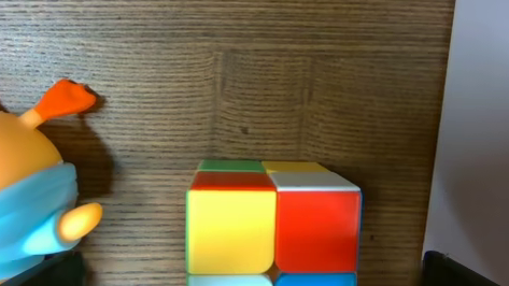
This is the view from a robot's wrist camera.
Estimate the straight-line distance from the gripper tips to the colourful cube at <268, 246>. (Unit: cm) Approx. 0.8 cm
